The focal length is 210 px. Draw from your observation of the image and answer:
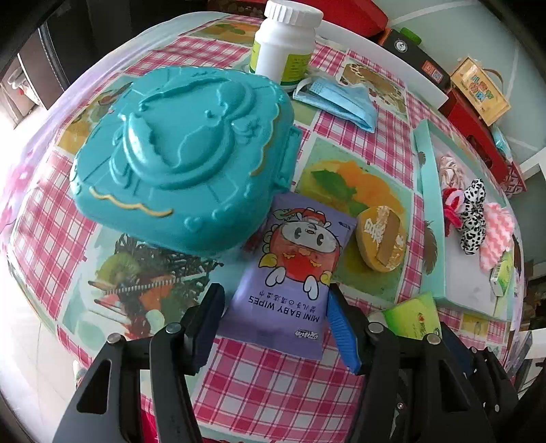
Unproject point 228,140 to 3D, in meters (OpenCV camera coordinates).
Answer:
(-0.013, -0.028, 0.056)

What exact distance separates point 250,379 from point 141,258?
10.7 cm

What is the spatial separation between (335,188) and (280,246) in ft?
0.259

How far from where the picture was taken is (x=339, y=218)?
0.127m

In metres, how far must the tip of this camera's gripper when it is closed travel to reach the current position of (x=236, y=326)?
0.036

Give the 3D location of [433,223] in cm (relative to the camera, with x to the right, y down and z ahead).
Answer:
(14.9, -1.0, 15.2)

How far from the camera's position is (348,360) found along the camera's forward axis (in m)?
0.069

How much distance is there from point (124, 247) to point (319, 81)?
230mm

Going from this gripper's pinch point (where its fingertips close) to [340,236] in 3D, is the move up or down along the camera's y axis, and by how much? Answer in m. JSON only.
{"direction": "up", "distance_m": 0.034}

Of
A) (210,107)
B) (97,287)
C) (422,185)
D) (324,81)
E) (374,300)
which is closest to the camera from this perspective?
(210,107)

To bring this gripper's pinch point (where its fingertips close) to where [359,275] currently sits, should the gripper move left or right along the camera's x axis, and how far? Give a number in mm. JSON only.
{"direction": "right", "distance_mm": 66}

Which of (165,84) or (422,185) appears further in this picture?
(422,185)

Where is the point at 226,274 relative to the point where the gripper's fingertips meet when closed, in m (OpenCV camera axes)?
(-0.029, -0.009, 0.000)

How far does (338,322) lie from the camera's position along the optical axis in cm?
9.0

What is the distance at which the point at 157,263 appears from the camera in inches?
4.87

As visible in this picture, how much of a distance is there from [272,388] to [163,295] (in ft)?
0.308

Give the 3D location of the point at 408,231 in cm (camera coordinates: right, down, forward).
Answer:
(12.7, -0.3, 16.5)

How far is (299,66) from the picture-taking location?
151 millimetres

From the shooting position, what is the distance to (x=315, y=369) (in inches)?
4.71

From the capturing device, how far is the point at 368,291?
0.144 m

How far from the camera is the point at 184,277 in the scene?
125 millimetres

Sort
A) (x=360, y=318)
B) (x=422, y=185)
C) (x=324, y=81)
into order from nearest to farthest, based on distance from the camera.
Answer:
(x=360, y=318)
(x=324, y=81)
(x=422, y=185)

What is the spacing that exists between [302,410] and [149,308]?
0.410 feet

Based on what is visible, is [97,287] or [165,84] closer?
[165,84]

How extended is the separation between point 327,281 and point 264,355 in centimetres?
6.2

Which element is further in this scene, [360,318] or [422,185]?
[422,185]

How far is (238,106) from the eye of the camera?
0.198 ft
